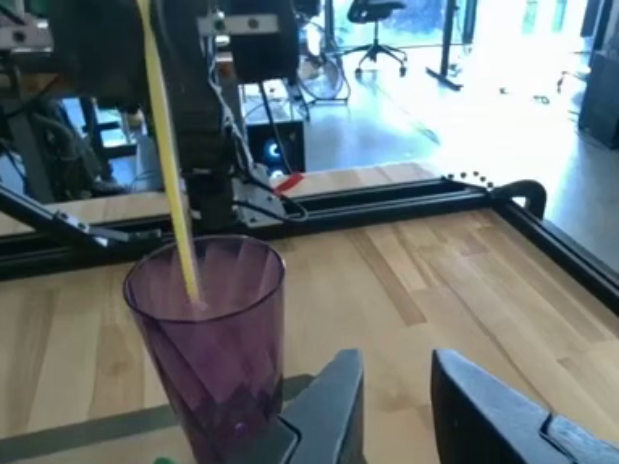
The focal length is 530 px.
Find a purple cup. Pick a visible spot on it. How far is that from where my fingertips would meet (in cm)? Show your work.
Where the fingertips would meet: at (408, 377), depth ≈ 10.9 cm
Purple cup: at (215, 338), depth ≈ 27.5 cm
Ahead = object depth − fingertip depth = 27.5 − 10.9 = 16.6 cm
Right of the fingertips ≈ -8.5 cm
Down from the fingertips ≈ 0.8 cm
Distance = √(ahead² + right² + down²) = √(16.6² + (-8.5)² + 0.8²) = 18.7 cm
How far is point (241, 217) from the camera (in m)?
0.63
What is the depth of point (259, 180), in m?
0.63
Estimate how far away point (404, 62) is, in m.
4.53
